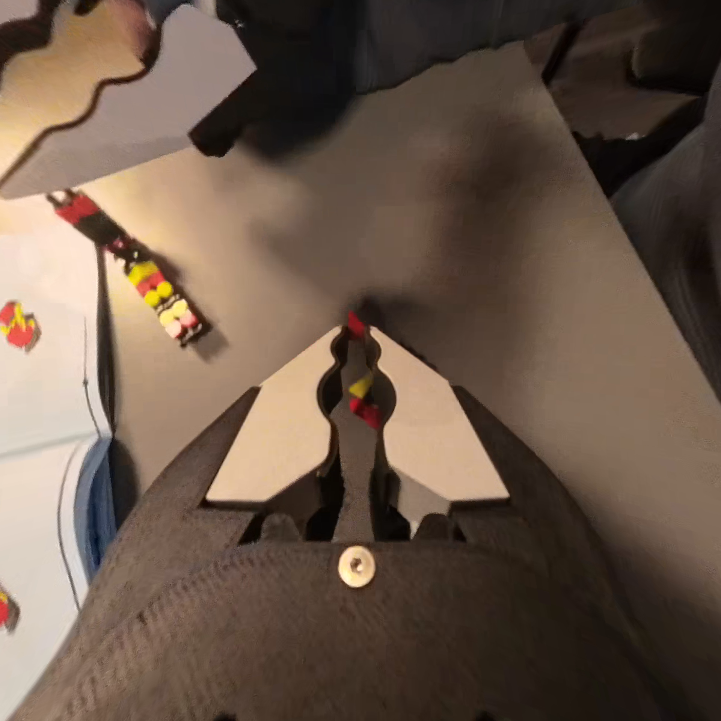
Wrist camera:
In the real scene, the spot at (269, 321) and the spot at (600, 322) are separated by 7.5 inches, point to point.
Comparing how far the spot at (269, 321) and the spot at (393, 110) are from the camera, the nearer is the spot at (269, 321).
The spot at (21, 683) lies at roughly 5.1 inches from the camera.
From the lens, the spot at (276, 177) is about 7.6 inches away.
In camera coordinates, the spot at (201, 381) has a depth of 6.6 inches.
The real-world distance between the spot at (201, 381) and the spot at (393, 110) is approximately 8.4 inches.
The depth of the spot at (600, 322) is 6.9 inches.
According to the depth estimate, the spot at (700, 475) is 6.2 inches from the camera.
